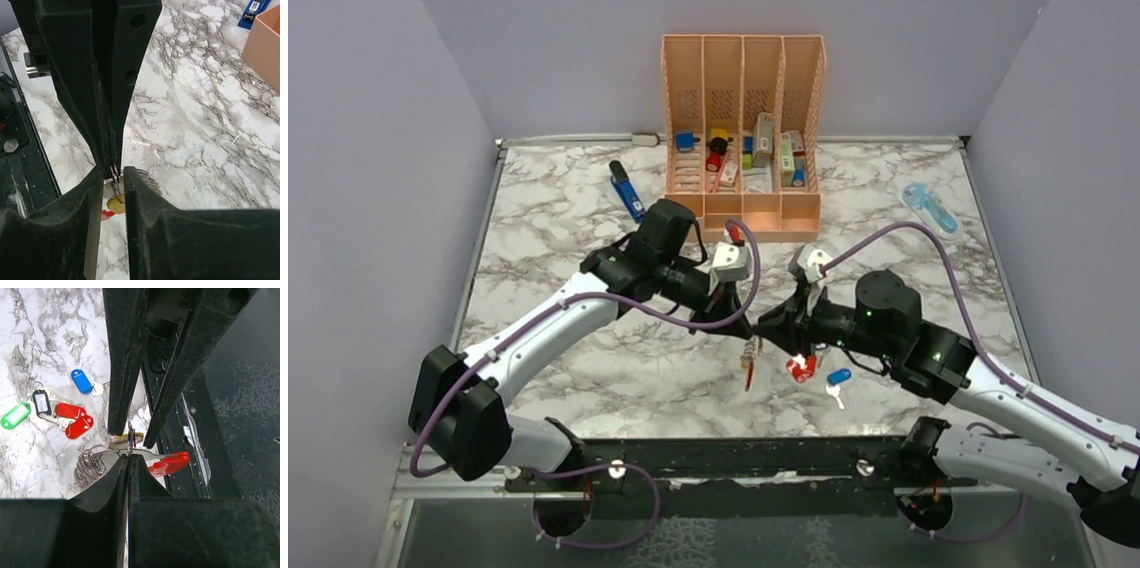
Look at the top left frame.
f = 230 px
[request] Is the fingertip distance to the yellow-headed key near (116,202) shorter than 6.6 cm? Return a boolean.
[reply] True
